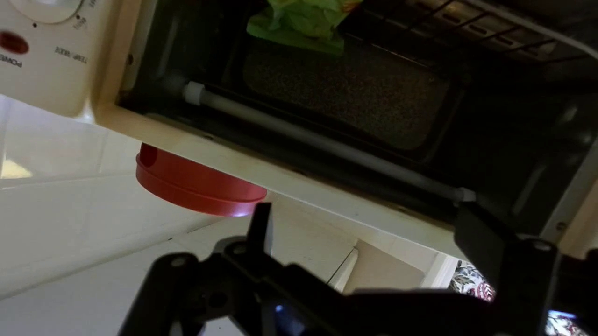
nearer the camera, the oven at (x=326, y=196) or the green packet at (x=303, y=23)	oven
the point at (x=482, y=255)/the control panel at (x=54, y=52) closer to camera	point at (x=482, y=255)
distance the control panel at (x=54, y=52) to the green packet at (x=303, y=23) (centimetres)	16.0
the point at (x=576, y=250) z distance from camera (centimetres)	19.7
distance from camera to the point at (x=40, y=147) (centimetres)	36.0
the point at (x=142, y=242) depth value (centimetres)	57.4
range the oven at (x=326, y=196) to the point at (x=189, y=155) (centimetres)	8.0
